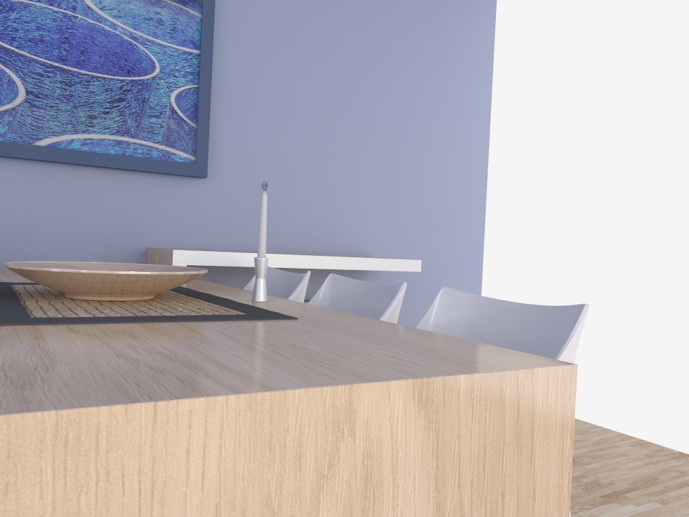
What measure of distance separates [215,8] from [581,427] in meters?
2.86

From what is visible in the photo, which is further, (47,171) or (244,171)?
(244,171)

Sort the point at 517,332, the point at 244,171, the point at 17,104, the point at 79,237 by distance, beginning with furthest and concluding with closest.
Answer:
the point at 244,171 > the point at 79,237 > the point at 17,104 > the point at 517,332

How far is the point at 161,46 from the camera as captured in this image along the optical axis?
2785 millimetres

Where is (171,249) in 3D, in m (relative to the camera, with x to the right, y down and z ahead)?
(-0.74, -0.04, 2.55)

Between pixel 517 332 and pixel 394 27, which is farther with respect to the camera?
pixel 394 27

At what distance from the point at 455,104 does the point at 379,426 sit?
3.37 meters

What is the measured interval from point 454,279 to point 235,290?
6.95ft

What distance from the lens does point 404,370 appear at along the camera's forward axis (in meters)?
0.80

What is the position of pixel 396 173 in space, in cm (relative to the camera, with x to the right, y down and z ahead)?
(31, -51, 359)

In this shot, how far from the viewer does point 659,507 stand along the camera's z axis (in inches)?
85.1

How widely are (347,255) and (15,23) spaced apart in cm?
193

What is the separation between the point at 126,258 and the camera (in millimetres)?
2807

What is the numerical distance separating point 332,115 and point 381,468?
2.82m

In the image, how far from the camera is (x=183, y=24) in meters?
2.83

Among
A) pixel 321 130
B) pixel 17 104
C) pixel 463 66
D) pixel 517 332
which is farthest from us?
pixel 463 66

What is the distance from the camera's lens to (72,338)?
3.02 ft

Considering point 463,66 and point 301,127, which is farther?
point 463,66

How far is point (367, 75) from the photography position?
11.3 ft

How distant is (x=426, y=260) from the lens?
147 inches

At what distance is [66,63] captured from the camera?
8.47 feet

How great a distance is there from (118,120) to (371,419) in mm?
2388

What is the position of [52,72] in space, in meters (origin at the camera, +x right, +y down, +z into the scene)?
(-1.25, -0.80, 2.55)
